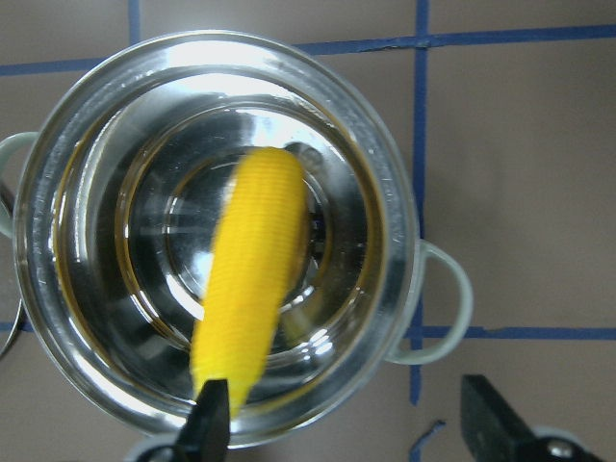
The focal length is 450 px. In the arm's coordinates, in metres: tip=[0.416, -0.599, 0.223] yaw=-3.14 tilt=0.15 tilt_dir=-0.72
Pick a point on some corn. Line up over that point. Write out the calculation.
Corn: pixel (260, 235)
Going straight down, the gripper lands at: (352, 331)
Gap right in the image: about -0.050 m
Gap up in the image: about 0.057 m
Image right, in the arm's axes = (cos(yaw), sin(yaw)) = (cos(-3.14), sin(-3.14)) = (-1.000, -0.002)
Image up, in the arm's axes = (-sin(yaw), cos(yaw)) = (0.002, -1.000)
Move = gap right * image right + gap up * image up = -0.050 * (-1.000, -0.002) + 0.057 * (0.002, -1.000) = (0.050, -0.057) m
Goal = tip + move = (0.416, -0.599) + (0.050, -0.057) = (0.466, -0.656) m
Length of the move = sqrt(0.050^2 + (-0.057)^2) = 0.076 m
Lined up before the move (within 0.02 m)? 0.076 >= 0.02, so no
